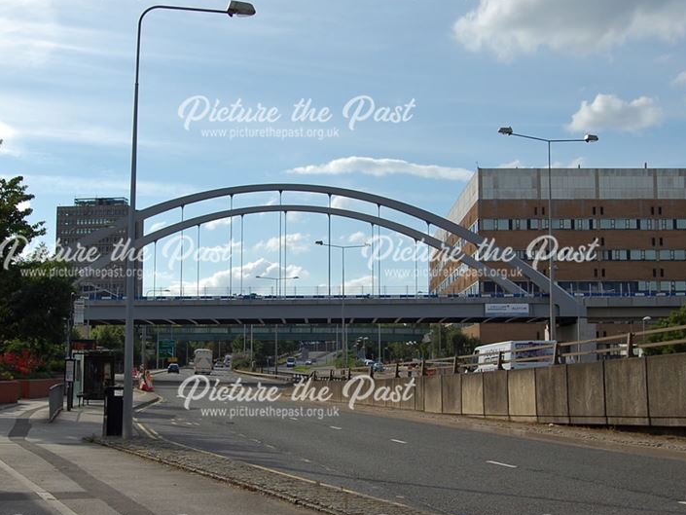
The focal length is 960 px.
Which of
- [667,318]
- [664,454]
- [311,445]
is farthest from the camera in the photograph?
[667,318]

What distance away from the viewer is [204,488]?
1302cm

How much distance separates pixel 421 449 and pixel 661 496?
8.27 metres

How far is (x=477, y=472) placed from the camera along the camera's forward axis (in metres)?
15.8

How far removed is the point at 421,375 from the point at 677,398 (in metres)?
20.3

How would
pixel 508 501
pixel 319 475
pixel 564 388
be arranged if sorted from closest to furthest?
pixel 508 501, pixel 319 475, pixel 564 388

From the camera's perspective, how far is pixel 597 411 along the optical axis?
23.7m

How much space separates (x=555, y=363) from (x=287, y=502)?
1664cm

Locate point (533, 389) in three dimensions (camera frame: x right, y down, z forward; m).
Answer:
(5.40, 3.76, 27.47)

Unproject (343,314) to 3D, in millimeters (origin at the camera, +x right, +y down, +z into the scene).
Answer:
(-13, 4582, 76519)

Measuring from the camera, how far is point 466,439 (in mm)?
23335

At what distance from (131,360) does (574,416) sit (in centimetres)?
1134

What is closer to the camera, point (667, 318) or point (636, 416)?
point (636, 416)

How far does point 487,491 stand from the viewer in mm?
13428

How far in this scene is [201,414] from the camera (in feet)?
120

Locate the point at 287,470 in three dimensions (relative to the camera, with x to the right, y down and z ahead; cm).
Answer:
(-92, 354, 1589)

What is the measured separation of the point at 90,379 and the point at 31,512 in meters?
33.7

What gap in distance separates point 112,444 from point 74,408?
720 inches

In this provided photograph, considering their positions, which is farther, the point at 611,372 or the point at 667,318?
the point at 667,318

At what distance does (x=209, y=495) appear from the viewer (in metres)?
12.3

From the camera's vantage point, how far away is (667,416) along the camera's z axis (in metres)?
20.4

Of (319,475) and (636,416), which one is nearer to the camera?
(319,475)

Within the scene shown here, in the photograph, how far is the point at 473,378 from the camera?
32613 mm
